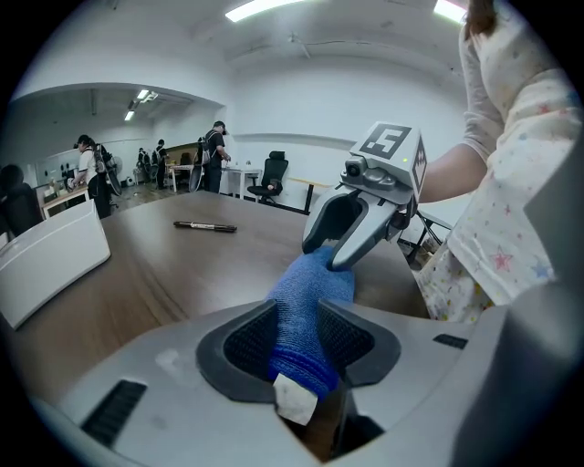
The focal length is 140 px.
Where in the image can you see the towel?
(316, 278)

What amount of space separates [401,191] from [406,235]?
2.601 m

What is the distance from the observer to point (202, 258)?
187 mm

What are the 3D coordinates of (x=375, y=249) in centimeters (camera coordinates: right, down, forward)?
(18.0, 3.6, 28.2)

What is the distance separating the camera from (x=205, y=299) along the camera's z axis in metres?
0.131

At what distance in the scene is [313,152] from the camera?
216.9cm

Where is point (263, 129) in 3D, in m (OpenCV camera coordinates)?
(-0.609, -2.006, 2.232)

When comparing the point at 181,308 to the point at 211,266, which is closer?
the point at 181,308

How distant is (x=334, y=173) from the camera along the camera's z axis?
85.36 inches

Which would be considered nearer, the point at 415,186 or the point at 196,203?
the point at 415,186

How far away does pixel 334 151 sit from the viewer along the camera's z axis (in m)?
2.042

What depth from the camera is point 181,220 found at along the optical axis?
282 mm

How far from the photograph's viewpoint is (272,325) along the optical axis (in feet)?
0.309

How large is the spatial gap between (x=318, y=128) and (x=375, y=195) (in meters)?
2.486

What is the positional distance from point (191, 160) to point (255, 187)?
8.395ft

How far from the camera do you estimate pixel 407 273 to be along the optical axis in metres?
0.216

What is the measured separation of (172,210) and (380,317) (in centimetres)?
50.7

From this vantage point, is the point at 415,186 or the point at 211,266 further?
the point at 211,266
